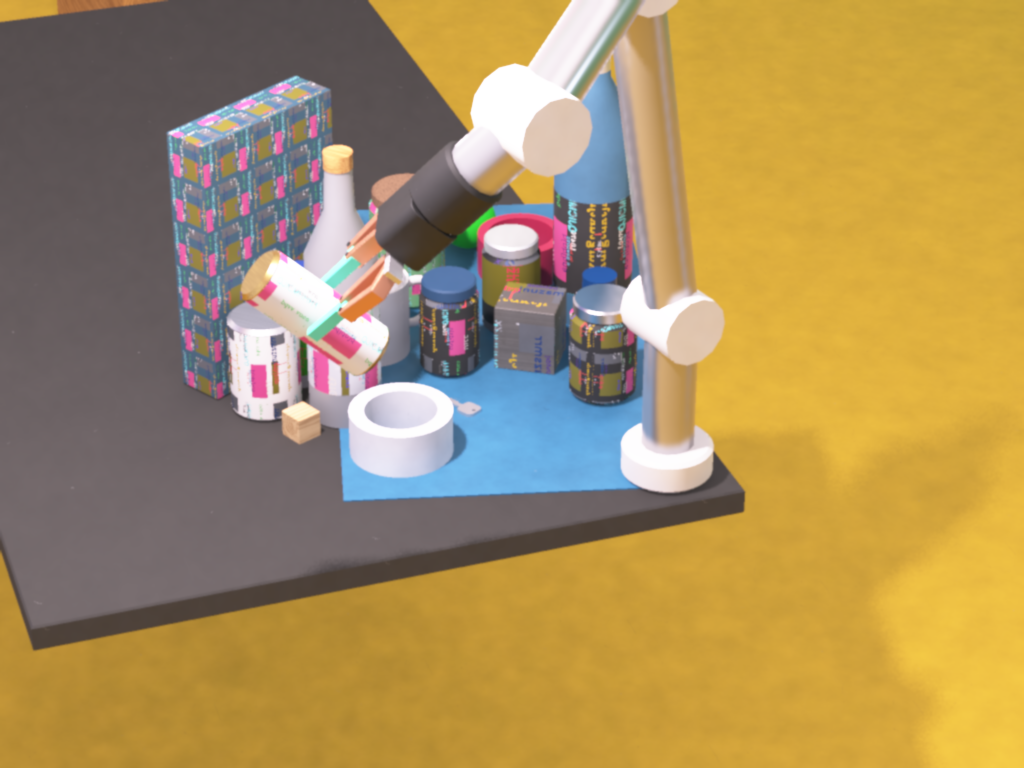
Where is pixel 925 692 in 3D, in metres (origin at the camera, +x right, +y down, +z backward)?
(0.551, 0.411, -3.626)

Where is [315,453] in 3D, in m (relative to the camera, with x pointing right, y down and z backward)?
(-0.202, 0.071, -2.796)

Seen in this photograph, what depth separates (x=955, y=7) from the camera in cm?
561.1

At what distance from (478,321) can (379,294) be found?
0.581m

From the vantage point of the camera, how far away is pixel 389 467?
2.749m

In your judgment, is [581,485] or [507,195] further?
[507,195]

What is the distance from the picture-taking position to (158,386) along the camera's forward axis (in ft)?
9.545

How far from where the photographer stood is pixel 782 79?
5.304 metres

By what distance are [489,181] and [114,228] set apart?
3.387 feet

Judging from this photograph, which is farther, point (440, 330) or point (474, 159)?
point (440, 330)

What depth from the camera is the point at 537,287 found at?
9.650ft

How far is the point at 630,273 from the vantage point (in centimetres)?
301.4

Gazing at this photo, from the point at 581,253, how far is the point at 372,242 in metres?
0.600

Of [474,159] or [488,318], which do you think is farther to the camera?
[488,318]

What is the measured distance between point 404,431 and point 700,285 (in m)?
1.910

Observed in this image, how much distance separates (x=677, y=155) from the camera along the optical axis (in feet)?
8.362

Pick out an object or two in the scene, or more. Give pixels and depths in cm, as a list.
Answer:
- can (307,306): 239.3 cm

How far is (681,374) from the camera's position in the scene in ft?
8.790
